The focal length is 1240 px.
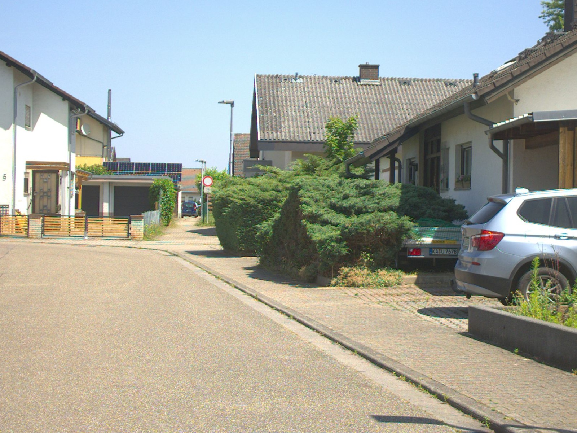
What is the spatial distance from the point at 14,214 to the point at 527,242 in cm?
3286

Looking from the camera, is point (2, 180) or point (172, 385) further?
point (2, 180)

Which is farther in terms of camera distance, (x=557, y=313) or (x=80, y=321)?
(x=80, y=321)

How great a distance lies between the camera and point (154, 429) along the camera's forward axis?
26.8ft

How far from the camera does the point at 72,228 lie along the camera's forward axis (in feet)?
150

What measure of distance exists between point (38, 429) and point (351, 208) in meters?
16.0

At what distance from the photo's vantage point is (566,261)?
1302 cm

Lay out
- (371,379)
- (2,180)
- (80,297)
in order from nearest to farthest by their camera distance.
(371,379), (80,297), (2,180)

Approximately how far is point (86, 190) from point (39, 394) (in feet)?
157

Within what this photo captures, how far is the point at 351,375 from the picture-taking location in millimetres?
11327

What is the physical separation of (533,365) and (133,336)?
4609mm

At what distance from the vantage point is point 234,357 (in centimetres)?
1237

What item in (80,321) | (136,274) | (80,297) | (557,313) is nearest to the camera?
(557,313)

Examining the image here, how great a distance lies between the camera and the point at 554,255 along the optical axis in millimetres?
15595

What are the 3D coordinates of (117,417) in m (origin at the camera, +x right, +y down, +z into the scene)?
(-1.20, 1.40, 8.67)

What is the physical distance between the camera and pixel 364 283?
21803mm

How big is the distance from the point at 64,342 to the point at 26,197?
1446 inches

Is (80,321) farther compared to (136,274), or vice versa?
(136,274)

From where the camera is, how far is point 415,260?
23137 mm

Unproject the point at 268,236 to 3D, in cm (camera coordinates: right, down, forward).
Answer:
(-47, 45, 2840)

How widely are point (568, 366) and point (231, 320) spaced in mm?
5624

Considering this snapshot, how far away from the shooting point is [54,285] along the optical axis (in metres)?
21.2

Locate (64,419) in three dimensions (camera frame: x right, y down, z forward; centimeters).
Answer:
(-155, 139, 858)
